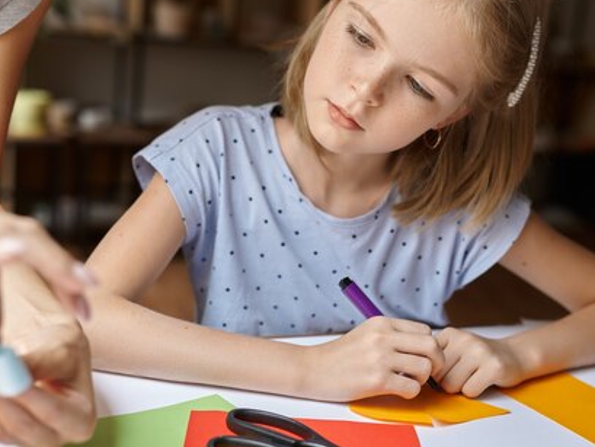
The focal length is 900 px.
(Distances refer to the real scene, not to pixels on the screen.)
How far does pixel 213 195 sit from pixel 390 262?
0.28 meters

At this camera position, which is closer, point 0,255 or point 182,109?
point 0,255

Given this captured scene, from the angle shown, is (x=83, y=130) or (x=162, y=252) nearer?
(x=162, y=252)

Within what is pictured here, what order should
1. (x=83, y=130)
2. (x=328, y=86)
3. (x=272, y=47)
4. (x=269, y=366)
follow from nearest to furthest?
(x=269, y=366), (x=328, y=86), (x=272, y=47), (x=83, y=130)

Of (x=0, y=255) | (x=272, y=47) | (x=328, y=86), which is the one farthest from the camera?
(x=272, y=47)

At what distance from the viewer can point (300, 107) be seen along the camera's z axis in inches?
48.1

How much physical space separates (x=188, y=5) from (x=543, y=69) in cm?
278

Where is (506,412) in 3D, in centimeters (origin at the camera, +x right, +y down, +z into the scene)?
(21, 19, 93)

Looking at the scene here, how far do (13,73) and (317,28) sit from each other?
0.41 meters

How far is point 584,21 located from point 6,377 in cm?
467

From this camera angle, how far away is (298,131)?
1.23 metres

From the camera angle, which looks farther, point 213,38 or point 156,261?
point 213,38

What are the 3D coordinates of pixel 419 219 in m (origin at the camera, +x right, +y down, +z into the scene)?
(0.17, -0.01, 1.27)

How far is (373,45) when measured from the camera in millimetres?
1041

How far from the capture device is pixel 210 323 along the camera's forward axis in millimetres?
1241

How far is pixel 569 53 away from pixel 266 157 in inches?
144

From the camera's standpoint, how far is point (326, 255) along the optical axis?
1.25 metres

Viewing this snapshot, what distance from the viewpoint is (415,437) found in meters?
0.84

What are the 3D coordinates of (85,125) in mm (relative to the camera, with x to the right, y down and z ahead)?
(-864, -397, 3621)

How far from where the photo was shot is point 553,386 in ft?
3.33

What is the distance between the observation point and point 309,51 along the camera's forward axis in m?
1.22

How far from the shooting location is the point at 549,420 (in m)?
0.92

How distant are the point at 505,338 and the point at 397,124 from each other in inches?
11.0
